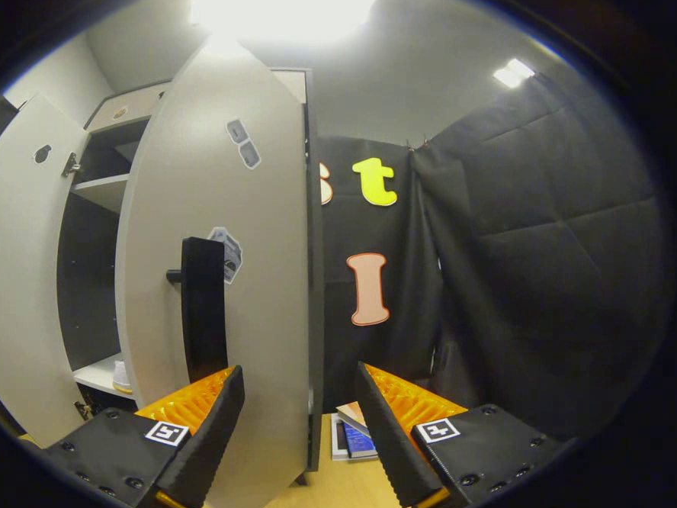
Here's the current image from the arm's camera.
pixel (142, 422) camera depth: 4.6 centimetres
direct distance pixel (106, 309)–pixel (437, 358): 117.1 centimetres
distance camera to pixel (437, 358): 89.2 centimetres
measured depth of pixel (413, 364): 91.7 centimetres
